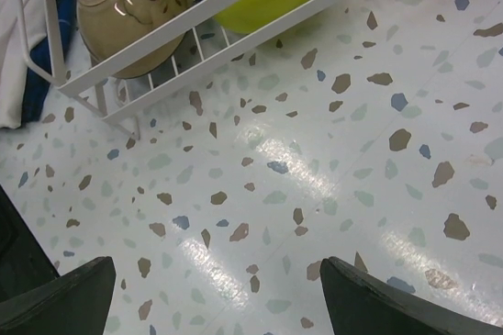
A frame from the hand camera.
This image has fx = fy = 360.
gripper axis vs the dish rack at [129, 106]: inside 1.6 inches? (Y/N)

N

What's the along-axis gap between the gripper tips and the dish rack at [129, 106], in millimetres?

204 millimetres

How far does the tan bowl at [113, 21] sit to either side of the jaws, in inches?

3.4 inches left

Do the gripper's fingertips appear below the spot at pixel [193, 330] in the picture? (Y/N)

N

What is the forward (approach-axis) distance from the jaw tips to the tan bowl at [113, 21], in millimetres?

236 millimetres

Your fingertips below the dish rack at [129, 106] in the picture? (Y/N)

Y

